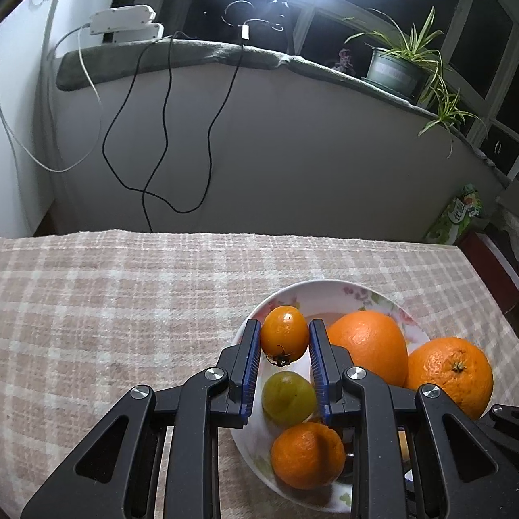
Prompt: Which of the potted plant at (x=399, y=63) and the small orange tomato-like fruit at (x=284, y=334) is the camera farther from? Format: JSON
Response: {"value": "potted plant"}

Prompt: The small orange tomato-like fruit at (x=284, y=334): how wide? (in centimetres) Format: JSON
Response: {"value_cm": 2.3}

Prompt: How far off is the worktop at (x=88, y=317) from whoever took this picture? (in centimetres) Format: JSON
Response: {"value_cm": 14.8}

